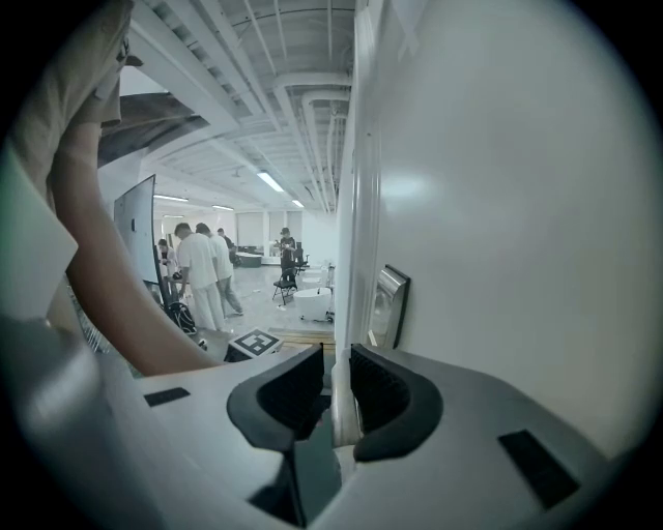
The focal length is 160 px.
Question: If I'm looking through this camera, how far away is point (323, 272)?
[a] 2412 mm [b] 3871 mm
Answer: [b] 3871 mm

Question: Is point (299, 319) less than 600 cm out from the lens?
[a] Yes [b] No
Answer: [a] Yes

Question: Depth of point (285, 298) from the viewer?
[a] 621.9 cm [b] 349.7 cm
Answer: [b] 349.7 cm

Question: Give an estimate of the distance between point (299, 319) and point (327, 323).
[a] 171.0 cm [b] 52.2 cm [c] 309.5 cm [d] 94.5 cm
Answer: [b] 52.2 cm

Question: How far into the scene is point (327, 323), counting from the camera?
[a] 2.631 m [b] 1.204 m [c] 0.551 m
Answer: [a] 2.631 m

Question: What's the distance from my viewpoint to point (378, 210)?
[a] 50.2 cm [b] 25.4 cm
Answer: [b] 25.4 cm

